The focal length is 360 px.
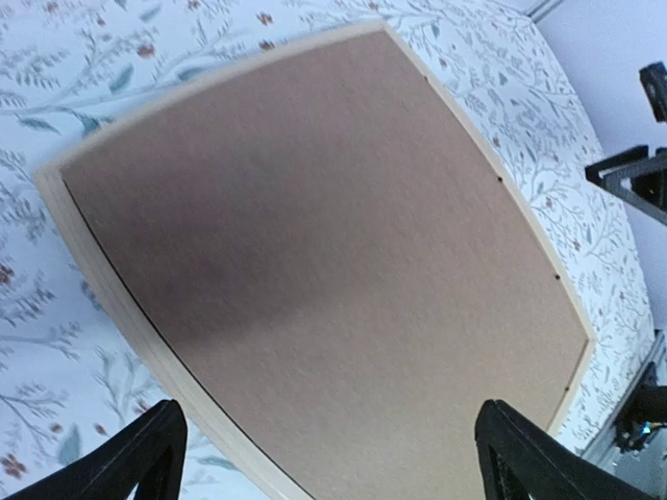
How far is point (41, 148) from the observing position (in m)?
0.188

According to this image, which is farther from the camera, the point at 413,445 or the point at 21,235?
the point at 413,445

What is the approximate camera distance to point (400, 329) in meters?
0.238

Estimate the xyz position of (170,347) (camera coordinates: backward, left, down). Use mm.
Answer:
(-184, 92, 59)

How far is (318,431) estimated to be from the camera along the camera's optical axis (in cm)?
20.1

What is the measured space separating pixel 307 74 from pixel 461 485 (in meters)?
0.352

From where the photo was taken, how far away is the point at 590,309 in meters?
0.377

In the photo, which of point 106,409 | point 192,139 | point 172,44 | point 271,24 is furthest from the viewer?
point 271,24

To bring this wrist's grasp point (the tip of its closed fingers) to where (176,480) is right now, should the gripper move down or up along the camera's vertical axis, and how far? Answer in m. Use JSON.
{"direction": "down", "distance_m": 0.018}

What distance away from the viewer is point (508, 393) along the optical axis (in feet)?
0.868

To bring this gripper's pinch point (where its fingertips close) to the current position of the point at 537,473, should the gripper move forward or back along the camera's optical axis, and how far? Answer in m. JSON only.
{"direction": "back", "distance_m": 0.035}

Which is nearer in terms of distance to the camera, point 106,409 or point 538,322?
point 106,409

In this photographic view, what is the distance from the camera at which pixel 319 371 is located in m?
0.211

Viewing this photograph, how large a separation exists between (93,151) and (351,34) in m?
0.250

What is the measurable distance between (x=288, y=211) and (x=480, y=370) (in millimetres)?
195

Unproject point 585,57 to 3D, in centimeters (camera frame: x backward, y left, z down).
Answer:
(-52.1, -51.6, -37.9)

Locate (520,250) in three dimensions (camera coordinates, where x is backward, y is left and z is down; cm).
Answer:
(-31.0, -18.4, 0.5)

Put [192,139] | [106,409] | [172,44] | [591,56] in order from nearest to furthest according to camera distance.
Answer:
[106,409], [192,139], [172,44], [591,56]

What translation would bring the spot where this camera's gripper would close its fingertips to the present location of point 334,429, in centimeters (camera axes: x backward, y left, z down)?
(-11.1, -0.2, 6.5)

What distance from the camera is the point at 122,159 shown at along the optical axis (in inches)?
7.69

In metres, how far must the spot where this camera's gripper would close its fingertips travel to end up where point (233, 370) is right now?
0.117

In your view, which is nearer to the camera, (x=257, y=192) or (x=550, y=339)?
(x=257, y=192)

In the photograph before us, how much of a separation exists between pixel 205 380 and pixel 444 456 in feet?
0.598

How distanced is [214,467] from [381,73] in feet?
1.102

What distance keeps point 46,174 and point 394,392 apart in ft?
0.897

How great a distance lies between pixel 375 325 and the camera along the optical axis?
9.10 inches

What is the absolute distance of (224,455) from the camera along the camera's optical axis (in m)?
0.191
